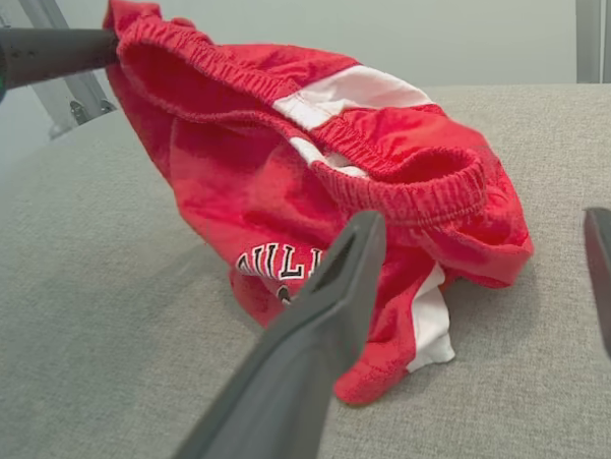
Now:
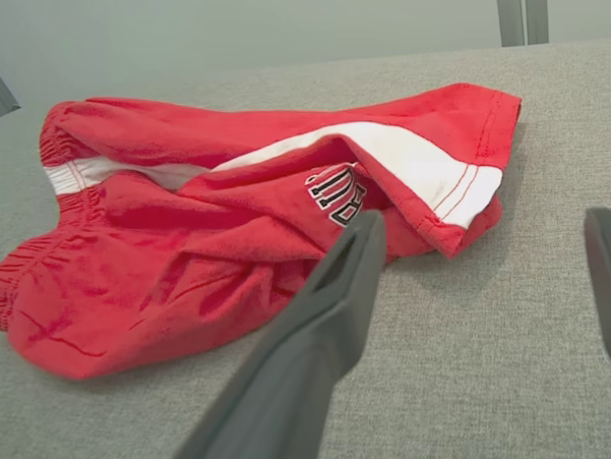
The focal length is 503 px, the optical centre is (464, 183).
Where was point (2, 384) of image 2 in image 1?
[110, 402]
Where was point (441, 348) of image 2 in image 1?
[549, 420]
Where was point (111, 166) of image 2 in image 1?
hidden
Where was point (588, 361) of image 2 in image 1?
out of view
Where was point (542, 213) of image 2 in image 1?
out of view
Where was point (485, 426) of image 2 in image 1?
out of view
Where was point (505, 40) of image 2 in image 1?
[581, 69]
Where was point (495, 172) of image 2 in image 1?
hidden
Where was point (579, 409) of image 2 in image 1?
out of view
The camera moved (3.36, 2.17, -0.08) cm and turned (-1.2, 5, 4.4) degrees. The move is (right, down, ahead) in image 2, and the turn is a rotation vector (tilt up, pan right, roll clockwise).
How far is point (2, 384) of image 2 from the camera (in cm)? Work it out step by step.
In image 1: (110, 402)
Lens distortion: too large to triangulate
Estimated depth ≈ 23.2 cm
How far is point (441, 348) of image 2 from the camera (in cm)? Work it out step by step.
In image 1: (549, 420)
Lens distortion: small
With the camera's turn undone = (549, 420) rotated by (1.2, -5, -4.4) degrees = (521, 399)
Disparity in x = 521 − 441 = 80 px
Pixels from centre = 521 − 464 = 57 px
Depth = (focal length × move right − pixels from centre × move ahead) ÷ disparity = (503 × 3.36 − 57 × (-0.08)) ÷ 80 = (1690.08 − (-4.56)) ÷ 80 = 1694.64 ÷ 80 = 21.2 cm
